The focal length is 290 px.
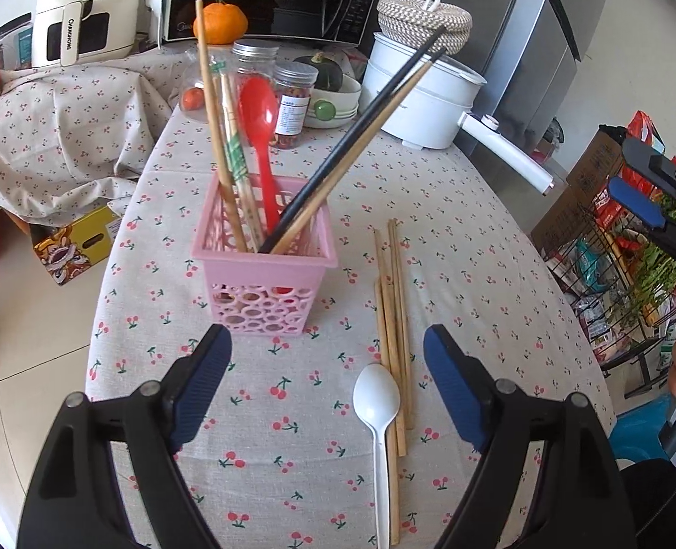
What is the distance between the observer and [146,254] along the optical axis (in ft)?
0.740

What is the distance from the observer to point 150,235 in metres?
0.238

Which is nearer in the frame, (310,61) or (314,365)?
(314,365)

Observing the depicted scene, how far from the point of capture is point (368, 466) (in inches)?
6.96

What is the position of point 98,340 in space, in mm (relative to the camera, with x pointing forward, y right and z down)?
(168, -189, 58)

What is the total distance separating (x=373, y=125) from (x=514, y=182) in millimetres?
1467

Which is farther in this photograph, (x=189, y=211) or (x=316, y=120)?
(x=316, y=120)

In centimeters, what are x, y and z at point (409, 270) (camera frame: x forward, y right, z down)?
(30.5, 7.7, -0.3)

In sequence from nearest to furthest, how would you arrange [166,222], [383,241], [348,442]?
[348,442] < [166,222] < [383,241]

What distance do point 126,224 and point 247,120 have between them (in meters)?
0.181

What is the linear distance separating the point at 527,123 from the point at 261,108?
0.996 m

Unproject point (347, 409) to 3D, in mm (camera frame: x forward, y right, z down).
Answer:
(202, 8, 102)

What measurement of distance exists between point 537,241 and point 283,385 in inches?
49.58

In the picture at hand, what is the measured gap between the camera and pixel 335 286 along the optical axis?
26.9 centimetres

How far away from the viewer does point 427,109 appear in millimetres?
419

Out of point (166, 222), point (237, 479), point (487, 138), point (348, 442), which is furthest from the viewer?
point (487, 138)

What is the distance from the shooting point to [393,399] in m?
0.198

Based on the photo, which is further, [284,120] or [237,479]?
[284,120]

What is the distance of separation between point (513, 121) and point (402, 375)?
0.805 m

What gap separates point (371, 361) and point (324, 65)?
1.440ft

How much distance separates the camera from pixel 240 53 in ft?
0.818

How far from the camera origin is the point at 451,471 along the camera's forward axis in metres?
0.183

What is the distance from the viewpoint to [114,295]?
0.631 feet
